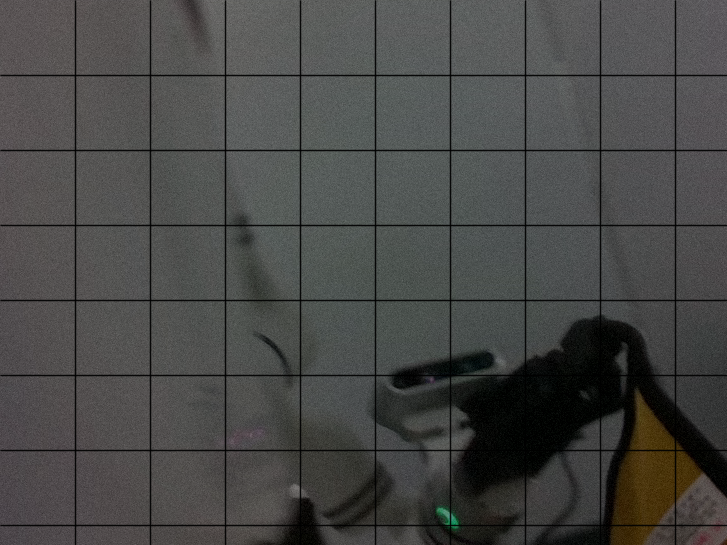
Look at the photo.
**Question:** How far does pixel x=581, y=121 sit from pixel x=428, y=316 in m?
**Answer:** 0.25

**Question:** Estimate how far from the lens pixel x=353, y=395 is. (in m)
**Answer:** 0.83

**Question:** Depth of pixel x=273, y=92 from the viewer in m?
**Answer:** 0.84

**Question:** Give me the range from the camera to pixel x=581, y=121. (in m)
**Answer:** 0.78

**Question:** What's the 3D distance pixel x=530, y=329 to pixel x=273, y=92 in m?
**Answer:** 0.37

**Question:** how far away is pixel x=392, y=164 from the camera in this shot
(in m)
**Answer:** 0.81

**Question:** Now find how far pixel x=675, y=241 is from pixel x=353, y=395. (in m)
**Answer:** 0.37

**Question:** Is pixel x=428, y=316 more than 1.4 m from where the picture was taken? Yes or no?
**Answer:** No.

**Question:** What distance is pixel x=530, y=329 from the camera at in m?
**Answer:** 0.79

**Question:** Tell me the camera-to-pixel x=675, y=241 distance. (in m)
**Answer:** 0.76

